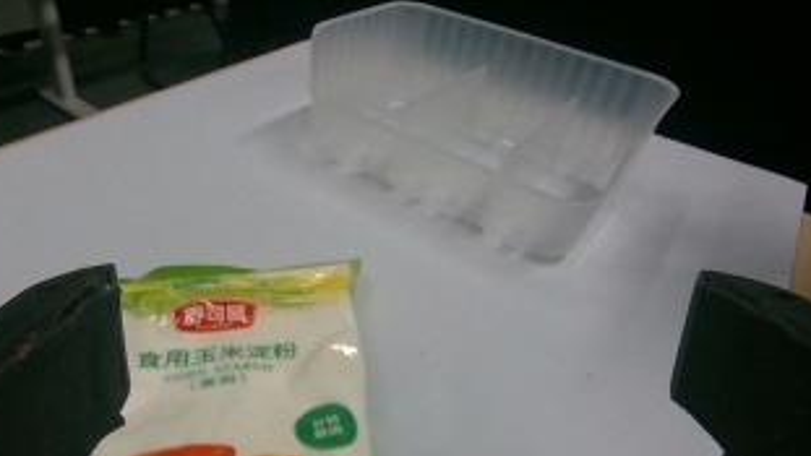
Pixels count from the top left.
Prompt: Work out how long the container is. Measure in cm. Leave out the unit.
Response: 24.8

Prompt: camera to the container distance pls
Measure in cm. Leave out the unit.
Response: 47.4

